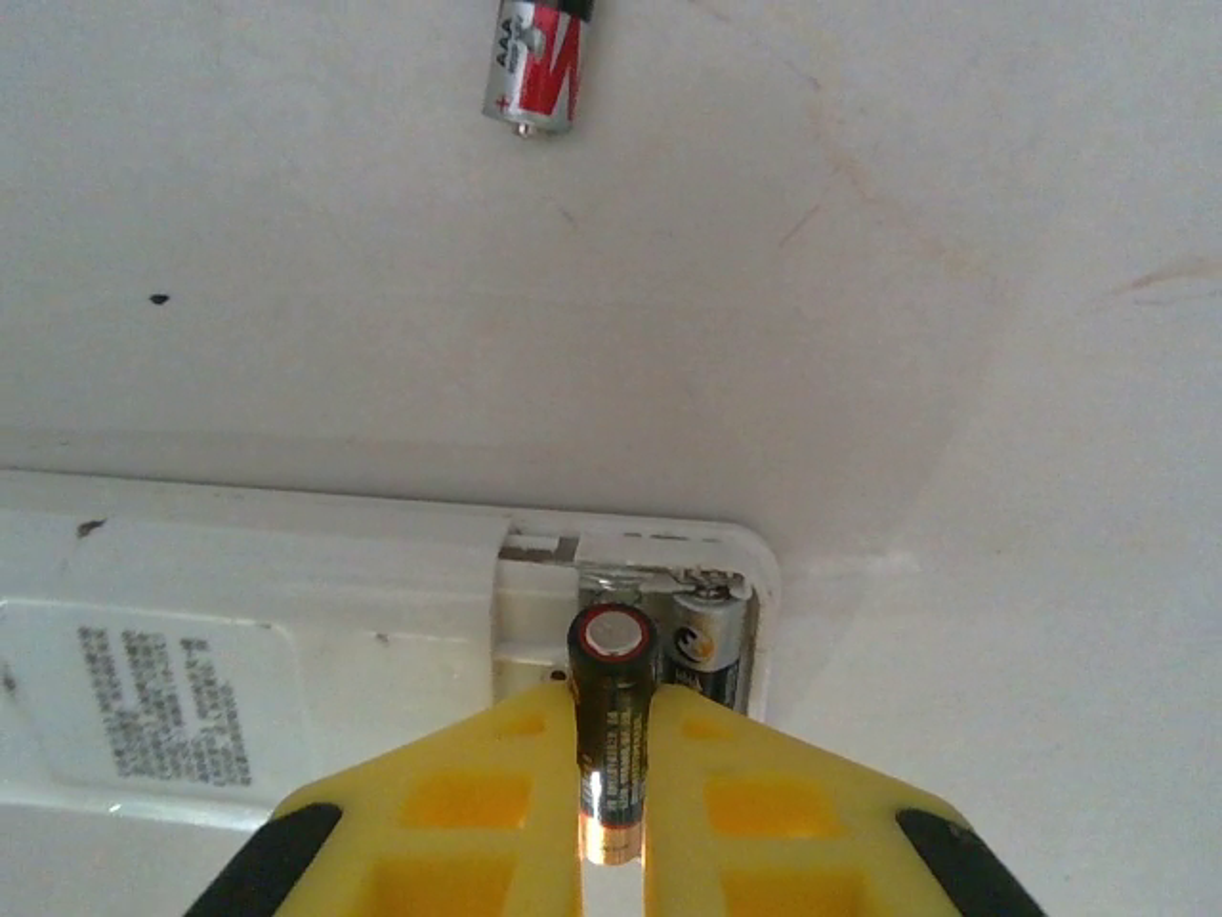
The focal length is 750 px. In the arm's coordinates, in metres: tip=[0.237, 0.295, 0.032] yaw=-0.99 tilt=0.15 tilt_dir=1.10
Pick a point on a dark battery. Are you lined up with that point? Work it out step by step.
Dark battery: pixel (615, 717)
Where the gripper would land: (618, 726)
Gap right in the image: about 0.000 m
Gap up in the image: about 0.009 m
Image right, in the arm's axes = (cos(yaw), sin(yaw)) = (cos(-0.99), sin(-0.99)) = (0.549, -0.836)
Image up, in the arm's axes = (-sin(yaw), cos(yaw)) = (0.836, 0.549)
Move = gap right * image right + gap up * image up = 0.000 * (0.549, -0.836) + 0.009 * (0.836, 0.549) = (0.008, 0.005) m
New position = tip + move = (0.237, 0.295) + (0.008, 0.005) = (0.245, 0.300) m
Distance to move = sqrt(0.008^2 + 0.005^2) = 0.009 m
Lined up (within 0.02 m)? 0.009 < 0.02, so yes
